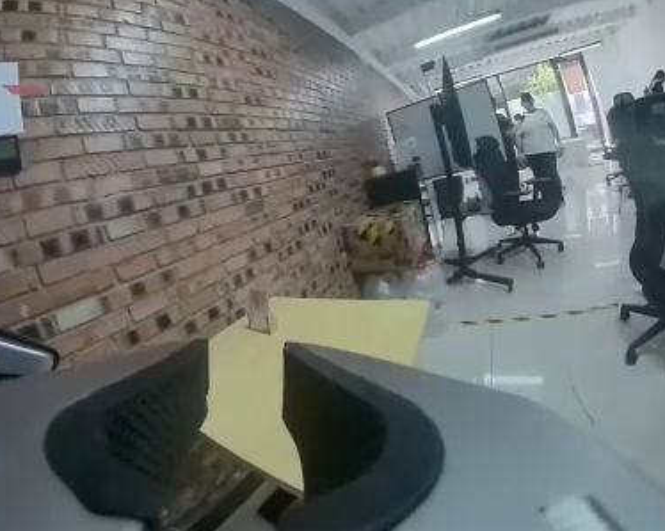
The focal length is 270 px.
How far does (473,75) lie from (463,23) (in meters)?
2.048

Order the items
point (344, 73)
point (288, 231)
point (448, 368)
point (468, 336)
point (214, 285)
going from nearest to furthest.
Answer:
point (214, 285) < point (288, 231) < point (448, 368) < point (468, 336) < point (344, 73)

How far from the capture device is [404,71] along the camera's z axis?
4181mm

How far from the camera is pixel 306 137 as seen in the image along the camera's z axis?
1444 mm

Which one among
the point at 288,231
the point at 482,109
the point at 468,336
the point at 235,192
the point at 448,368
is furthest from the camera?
the point at 482,109

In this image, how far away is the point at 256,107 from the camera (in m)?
1.072

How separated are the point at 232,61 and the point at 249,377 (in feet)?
4.113

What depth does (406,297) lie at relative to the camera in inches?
71.42

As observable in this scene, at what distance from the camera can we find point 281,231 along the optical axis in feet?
3.944

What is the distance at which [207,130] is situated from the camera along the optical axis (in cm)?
82.3

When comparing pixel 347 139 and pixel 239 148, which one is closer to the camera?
pixel 239 148

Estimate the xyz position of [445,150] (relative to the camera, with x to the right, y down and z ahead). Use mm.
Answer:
(958, -886, 2104)

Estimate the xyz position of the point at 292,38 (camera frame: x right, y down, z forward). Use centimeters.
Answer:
(-17.1, -150.8, 141.3)

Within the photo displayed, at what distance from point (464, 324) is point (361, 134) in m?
1.708

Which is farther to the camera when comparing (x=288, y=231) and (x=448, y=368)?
(x=448, y=368)

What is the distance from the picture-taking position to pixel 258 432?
1.547 ft

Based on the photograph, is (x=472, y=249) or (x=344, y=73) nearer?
(x=344, y=73)

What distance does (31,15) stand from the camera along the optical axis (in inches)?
8.51

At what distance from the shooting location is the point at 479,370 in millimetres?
1462

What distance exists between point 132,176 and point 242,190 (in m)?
0.453

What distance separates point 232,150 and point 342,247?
0.977m

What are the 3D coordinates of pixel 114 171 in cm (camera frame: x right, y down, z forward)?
(-58.1, -24.3, 53.8)

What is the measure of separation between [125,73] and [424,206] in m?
2.031
